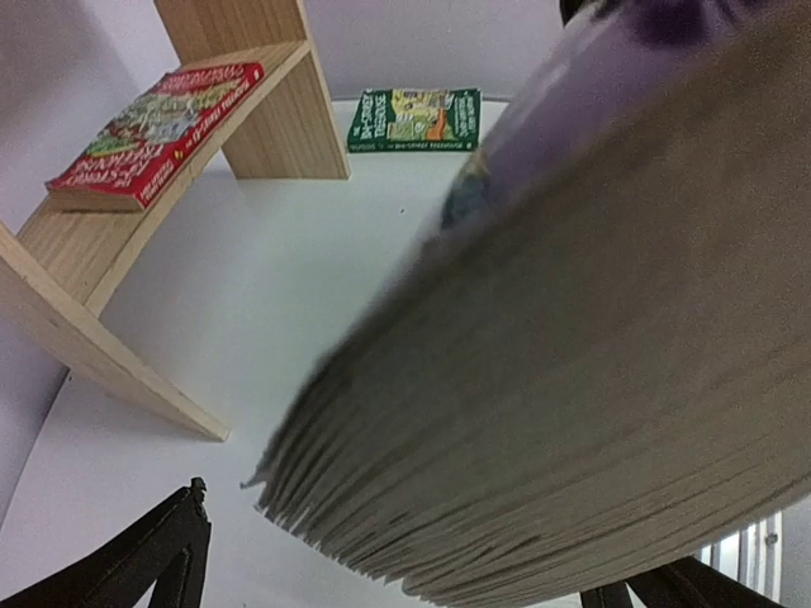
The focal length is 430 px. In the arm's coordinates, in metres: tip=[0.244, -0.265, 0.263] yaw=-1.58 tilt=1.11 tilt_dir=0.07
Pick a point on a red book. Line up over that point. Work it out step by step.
Red book: at (122, 171)
Going straight down, the gripper lands at: (446, 563)
Error right in the picture ~ -0.219 m
Error up in the picture ~ 0.235 m
Picture right, in the arm's axes = (cos(yaw), sin(yaw)) = (cos(-1.58), sin(-1.58)) = (-0.009, -1.000)
Picture up, in the arm's axes = (-sin(yaw), cos(yaw)) = (1.000, -0.009)
Move = error right * picture right + error up * picture up = -0.219 * (-0.009, -1.000) + 0.235 * (1.000, -0.009) = (0.237, 0.217) m
Target = tip + move = (0.244, -0.265) + (0.237, 0.217) = (0.481, -0.048) m
Distance to move = sqrt(0.237**2 + 0.217**2) = 0.321 m
Lined up already (within 0.02 m)? 0.321 >= 0.02, so no
